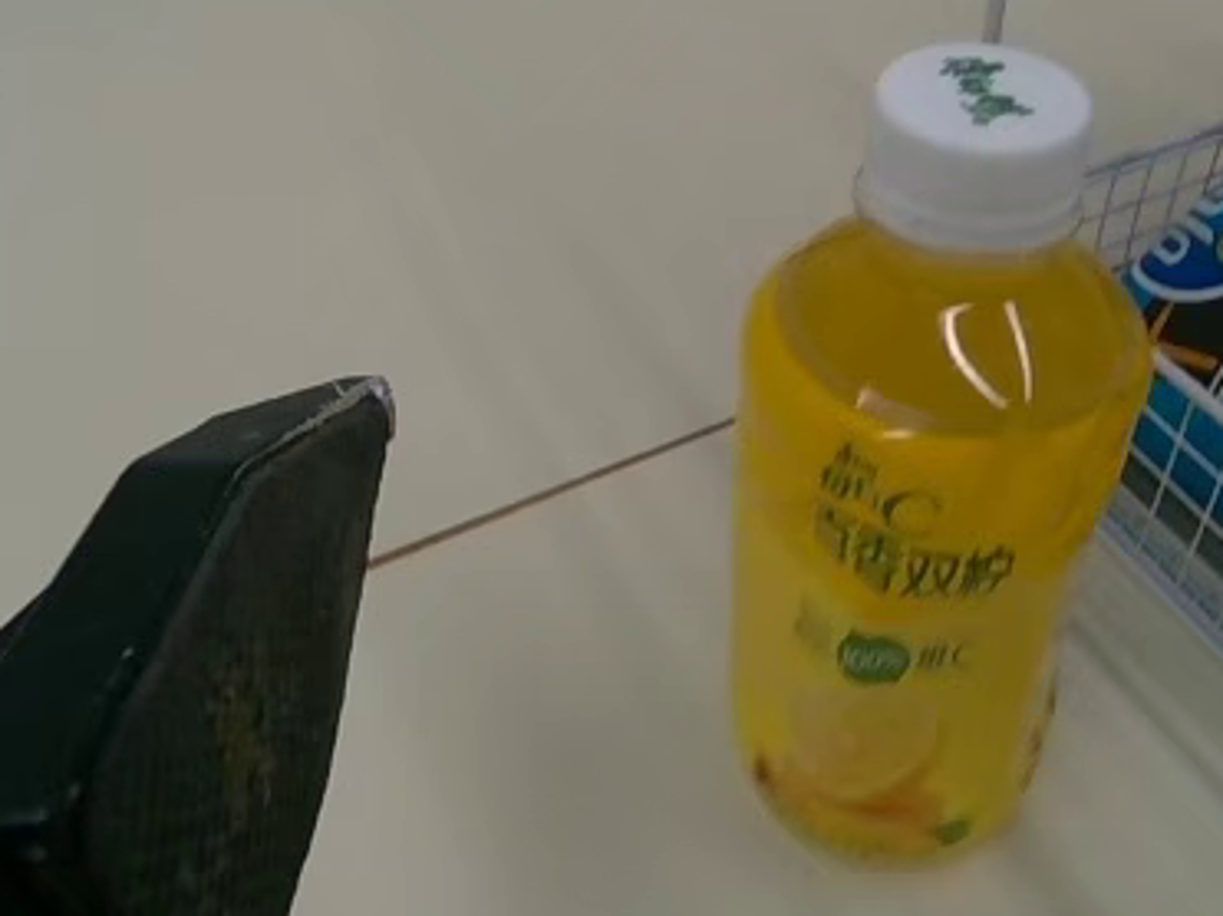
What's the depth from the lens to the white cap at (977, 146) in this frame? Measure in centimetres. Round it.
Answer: 16
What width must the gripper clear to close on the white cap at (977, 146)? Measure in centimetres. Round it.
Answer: 3
